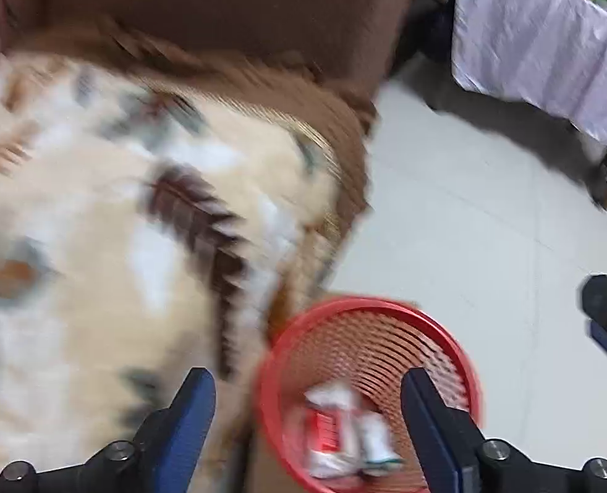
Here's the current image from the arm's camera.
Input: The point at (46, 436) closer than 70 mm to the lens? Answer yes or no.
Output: no
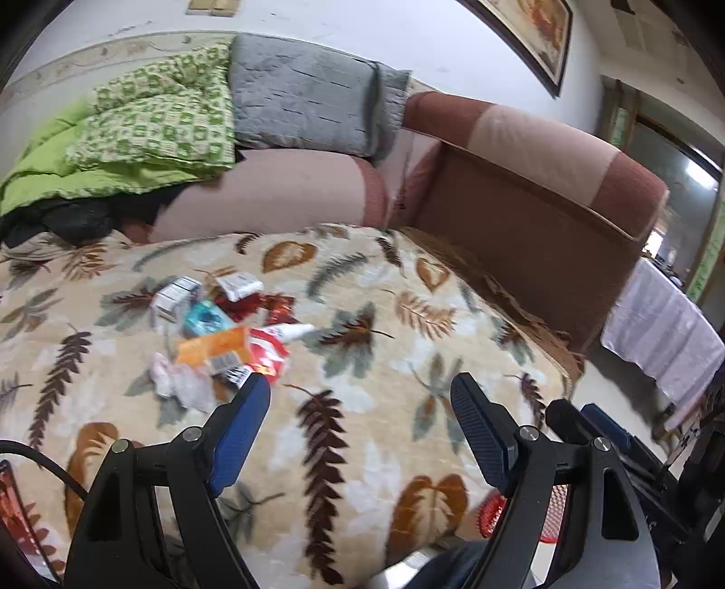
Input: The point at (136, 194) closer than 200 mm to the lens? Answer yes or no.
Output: no
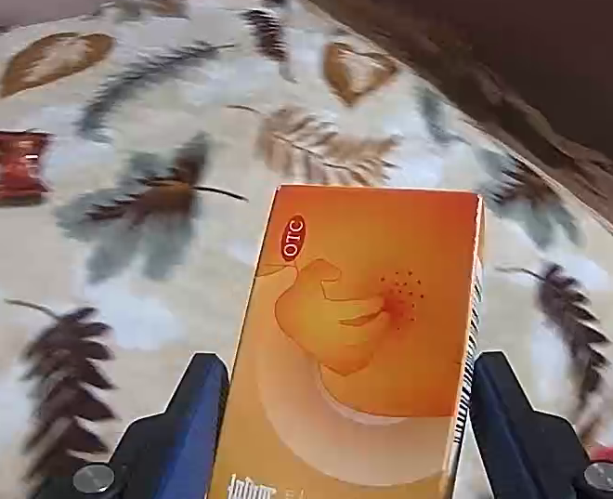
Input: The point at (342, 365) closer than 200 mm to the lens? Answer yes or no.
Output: yes
